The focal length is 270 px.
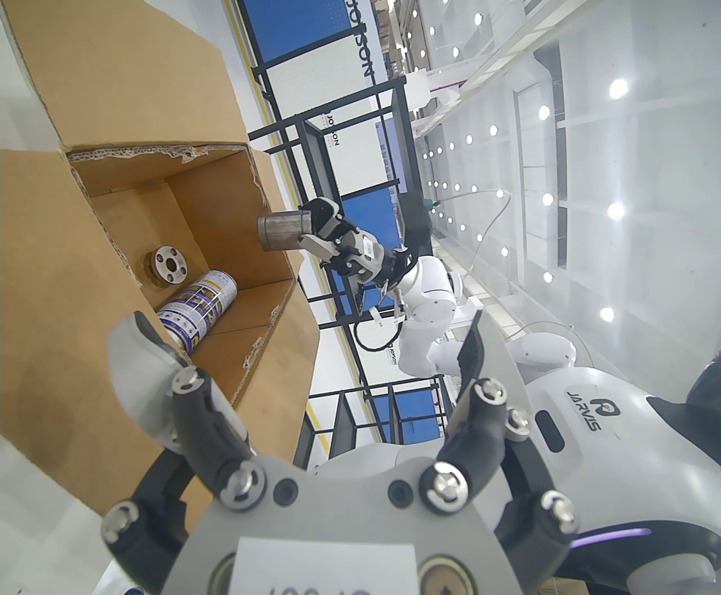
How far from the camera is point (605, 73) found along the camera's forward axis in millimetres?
2991

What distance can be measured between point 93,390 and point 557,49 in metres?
5.79

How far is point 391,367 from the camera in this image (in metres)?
3.83

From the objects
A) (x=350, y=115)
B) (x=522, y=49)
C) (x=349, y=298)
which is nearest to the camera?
(x=349, y=298)

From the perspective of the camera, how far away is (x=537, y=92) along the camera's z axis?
12.495ft

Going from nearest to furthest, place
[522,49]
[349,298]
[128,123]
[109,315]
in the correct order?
1. [109,315]
2. [128,123]
3. [349,298]
4. [522,49]

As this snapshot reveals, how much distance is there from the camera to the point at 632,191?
3158mm

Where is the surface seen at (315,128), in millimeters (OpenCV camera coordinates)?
(-114, -690, 1050)

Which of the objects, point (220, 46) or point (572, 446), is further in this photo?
point (220, 46)

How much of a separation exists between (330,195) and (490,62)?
4.63 metres

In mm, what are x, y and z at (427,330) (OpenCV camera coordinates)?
(148, 50, 483)

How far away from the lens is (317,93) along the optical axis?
2.63m

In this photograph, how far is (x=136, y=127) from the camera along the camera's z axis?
0.20 m

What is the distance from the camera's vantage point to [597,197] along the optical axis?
356.6 centimetres

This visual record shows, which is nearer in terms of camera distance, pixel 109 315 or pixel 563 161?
pixel 109 315

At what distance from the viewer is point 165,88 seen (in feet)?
0.76

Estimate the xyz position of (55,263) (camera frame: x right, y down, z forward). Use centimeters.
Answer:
(-14.1, -1.9, 12.2)

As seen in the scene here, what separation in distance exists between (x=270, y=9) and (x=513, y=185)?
14.575 feet

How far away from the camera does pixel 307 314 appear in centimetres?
49.8

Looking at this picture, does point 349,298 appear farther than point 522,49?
No

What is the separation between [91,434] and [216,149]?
326 millimetres

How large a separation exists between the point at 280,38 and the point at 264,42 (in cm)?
16.0

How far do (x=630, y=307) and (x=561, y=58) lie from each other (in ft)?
11.93
